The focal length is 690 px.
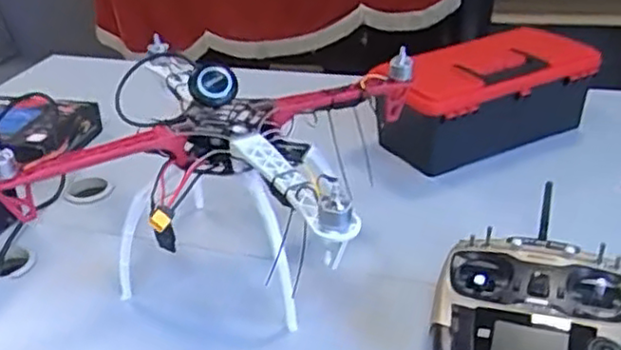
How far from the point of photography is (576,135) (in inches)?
39.06

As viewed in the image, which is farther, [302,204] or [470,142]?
[470,142]

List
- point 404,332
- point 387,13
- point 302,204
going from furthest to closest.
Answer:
1. point 387,13
2. point 404,332
3. point 302,204

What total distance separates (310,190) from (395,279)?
22.4 cm

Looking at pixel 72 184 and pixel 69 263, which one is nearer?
pixel 69 263

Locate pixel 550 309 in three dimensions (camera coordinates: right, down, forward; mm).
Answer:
(204, 115, 598)

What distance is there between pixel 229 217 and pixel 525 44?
467 mm

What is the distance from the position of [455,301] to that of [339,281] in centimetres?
17.3

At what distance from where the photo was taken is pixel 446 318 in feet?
2.053

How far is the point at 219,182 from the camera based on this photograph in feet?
2.917

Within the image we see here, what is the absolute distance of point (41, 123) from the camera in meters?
1.046

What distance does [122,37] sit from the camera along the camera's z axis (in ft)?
8.804

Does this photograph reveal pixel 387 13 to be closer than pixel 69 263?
No

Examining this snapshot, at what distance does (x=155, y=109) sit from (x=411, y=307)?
46.5 centimetres

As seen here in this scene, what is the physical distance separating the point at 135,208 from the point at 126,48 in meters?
2.108

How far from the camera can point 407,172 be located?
0.956 metres

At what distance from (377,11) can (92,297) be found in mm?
1685

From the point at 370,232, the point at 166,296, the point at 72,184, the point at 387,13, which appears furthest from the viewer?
the point at 387,13

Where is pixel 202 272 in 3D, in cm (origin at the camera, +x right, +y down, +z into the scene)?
(-12.6, 11.3, 79.4)

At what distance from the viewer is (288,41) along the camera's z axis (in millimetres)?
2528

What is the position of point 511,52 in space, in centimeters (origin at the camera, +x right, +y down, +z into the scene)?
(27.8, -16.9, 96.9)

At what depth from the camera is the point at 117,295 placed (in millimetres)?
772

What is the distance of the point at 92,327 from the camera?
74.2 cm
